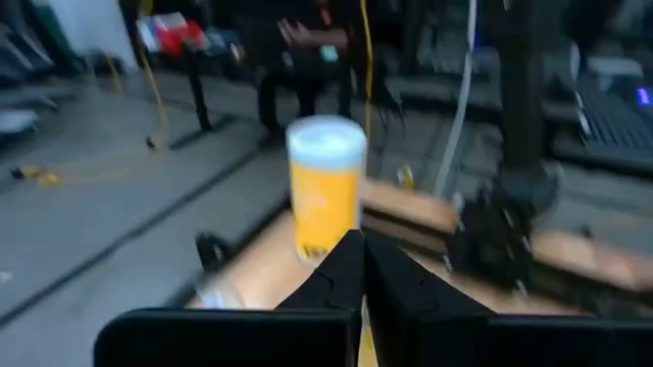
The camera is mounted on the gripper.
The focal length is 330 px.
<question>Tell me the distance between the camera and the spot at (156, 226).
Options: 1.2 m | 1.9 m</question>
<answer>1.9 m</answer>
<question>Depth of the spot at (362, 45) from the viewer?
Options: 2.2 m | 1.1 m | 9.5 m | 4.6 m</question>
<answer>2.2 m</answer>
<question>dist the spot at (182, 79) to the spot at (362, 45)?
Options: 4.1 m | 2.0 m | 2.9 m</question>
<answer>2.9 m</answer>
